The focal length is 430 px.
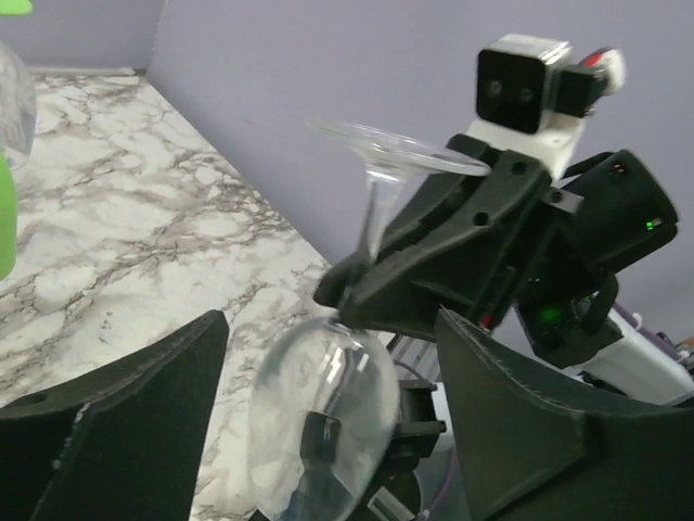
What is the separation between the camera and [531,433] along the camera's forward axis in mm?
72

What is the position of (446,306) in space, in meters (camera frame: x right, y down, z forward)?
(0.047, 0.020, 0.210)

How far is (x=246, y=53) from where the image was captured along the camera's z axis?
0.752 meters

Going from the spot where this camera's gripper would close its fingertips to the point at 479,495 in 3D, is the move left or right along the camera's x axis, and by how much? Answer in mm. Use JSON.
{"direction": "right", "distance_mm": 38}

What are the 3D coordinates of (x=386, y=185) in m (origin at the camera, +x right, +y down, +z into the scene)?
(0.014, -0.031, 0.162)

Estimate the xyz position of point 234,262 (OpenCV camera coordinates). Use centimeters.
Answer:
(-17.7, -0.6, 65.1)

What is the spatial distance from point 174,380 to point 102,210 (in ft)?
1.860

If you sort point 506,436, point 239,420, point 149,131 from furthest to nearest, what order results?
point 149,131 → point 239,420 → point 506,436

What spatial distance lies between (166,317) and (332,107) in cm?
42.8

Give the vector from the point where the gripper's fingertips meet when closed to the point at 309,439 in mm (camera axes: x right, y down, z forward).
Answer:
(-10, 51, 23)

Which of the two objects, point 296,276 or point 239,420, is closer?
point 239,420

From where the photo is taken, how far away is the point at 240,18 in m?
0.734

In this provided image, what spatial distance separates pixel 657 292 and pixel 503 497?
650 millimetres

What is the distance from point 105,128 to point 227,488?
58.0 cm

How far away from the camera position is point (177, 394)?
0.107m

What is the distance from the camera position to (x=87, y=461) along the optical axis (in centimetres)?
7.1

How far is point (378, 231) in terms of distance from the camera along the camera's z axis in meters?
0.178

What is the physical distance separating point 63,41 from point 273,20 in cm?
35.0

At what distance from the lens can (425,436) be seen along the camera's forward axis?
17.27 inches

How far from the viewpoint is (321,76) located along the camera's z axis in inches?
27.72

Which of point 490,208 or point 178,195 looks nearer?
point 490,208

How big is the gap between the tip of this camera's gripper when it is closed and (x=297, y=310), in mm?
519

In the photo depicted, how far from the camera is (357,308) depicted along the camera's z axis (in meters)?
0.167

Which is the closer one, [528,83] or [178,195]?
[528,83]

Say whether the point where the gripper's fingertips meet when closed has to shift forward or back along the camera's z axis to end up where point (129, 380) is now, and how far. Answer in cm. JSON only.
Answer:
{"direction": "back", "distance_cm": 6.2}

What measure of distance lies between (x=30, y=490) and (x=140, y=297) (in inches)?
20.13

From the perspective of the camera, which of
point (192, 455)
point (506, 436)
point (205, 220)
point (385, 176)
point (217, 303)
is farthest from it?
point (205, 220)
